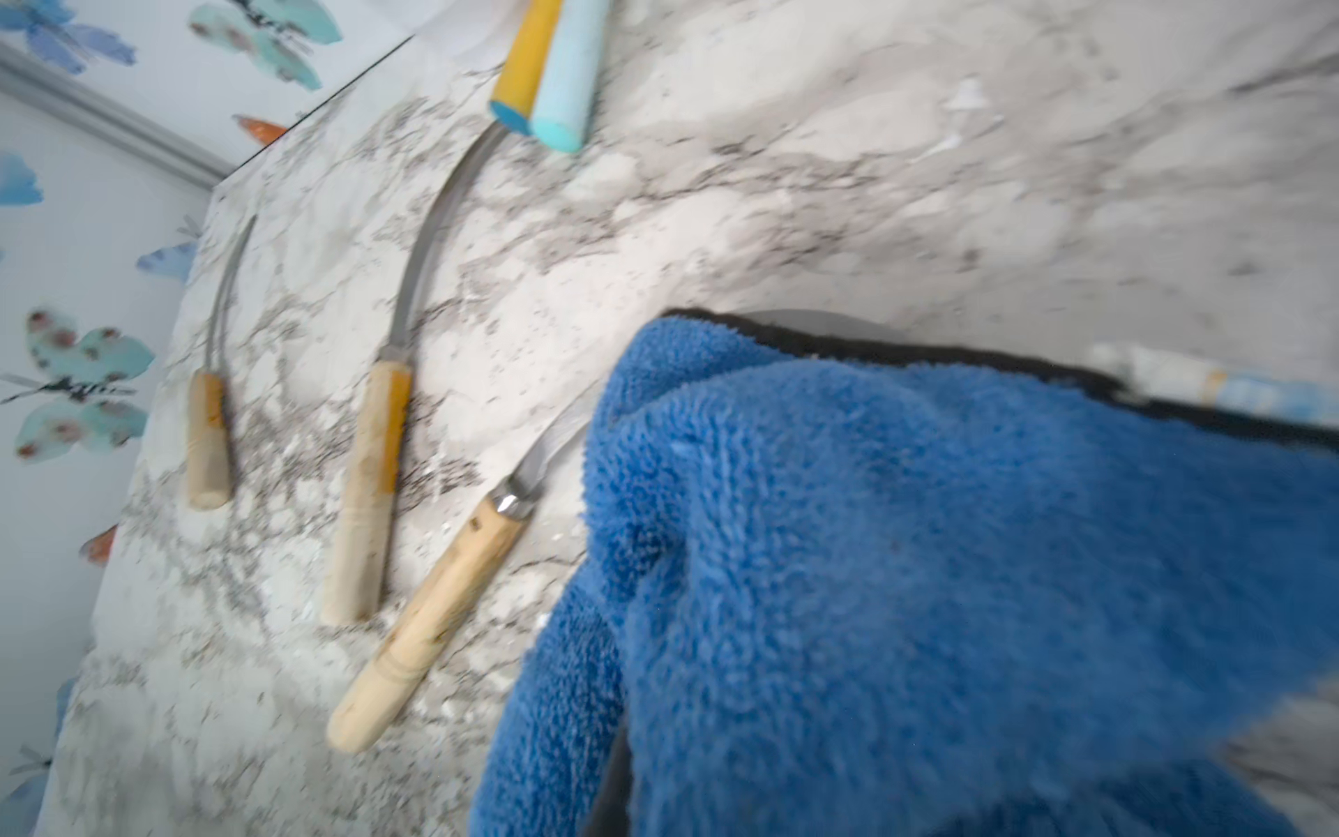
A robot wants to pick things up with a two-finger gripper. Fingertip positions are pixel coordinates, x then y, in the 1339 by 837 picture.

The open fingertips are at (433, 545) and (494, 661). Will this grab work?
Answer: Yes

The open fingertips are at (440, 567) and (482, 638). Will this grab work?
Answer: Yes

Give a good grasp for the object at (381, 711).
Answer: [[427, 560], [469, 691]]

